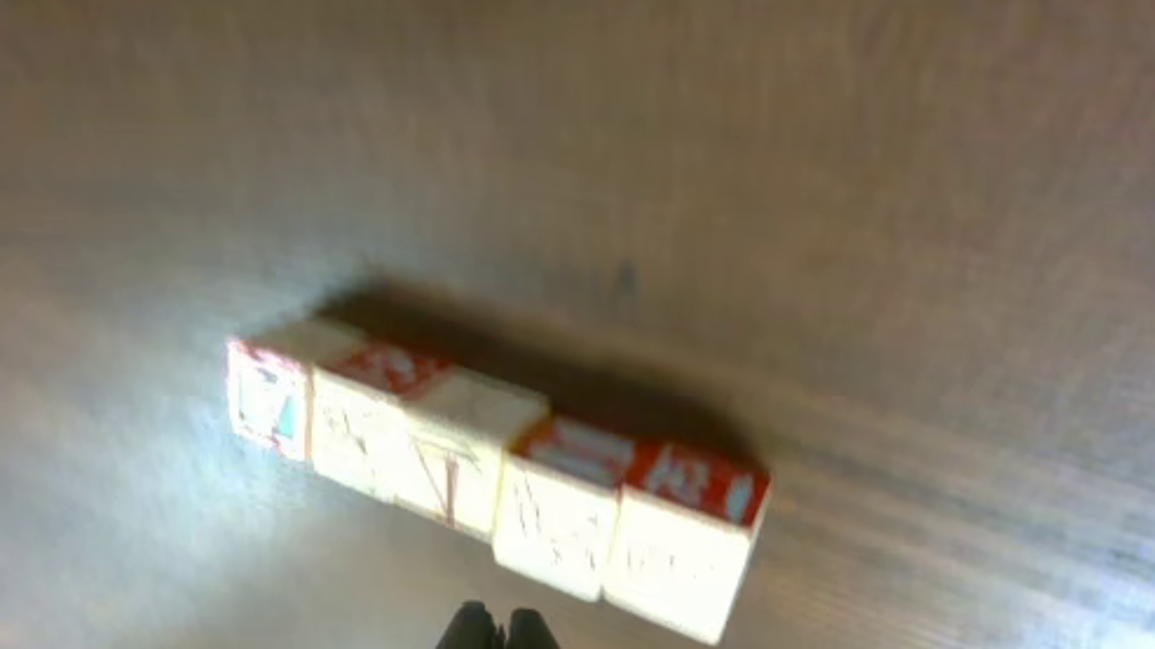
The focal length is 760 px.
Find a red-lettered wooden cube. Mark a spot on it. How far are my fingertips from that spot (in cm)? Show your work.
Where the fingertips would meet: at (493, 644), depth ≈ 9.5 cm
Red-lettered wooden cube: at (692, 495), depth ≈ 17.5 cm
Forward = object depth − fingertip depth = 17.5 − 9.5 = 8.0 cm
Right of the fingertips ≈ 4.6 cm
Down from the fingertips ≈ -0.5 cm
Total distance = √(forward² + right² + down²) = √(8.0² + 4.6² + (-0.5)²) = 9.2 cm
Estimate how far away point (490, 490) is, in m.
0.190
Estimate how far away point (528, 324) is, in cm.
20.5
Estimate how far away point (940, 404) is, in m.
0.163
